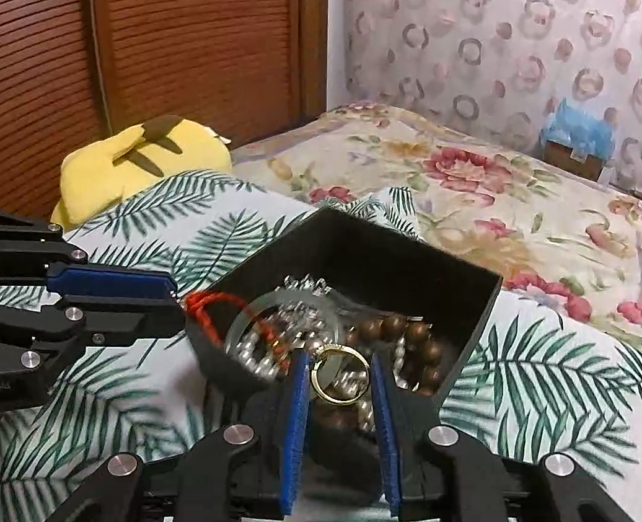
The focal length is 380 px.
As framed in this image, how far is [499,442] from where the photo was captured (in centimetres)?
17.4

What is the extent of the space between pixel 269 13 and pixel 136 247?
1053mm

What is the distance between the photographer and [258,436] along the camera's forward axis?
0.256 feet

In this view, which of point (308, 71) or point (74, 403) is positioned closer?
point (74, 403)

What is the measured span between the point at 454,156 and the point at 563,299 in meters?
0.647

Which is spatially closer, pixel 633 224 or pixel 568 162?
pixel 633 224

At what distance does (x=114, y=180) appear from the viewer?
0.585m

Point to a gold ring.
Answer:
[341,374]

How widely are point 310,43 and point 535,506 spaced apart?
5.138 ft

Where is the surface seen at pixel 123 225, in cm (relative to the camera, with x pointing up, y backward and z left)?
(3.6, -35.4, 20.3)

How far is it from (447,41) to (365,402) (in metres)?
2.037

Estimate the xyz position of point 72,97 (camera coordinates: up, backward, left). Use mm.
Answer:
(381, -695, 584)

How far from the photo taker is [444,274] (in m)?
0.215

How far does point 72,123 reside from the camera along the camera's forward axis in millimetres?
722

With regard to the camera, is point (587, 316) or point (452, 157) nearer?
point (587, 316)

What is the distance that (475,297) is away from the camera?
205 mm

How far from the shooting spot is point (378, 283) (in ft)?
0.809

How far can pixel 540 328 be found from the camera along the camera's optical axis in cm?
23.1
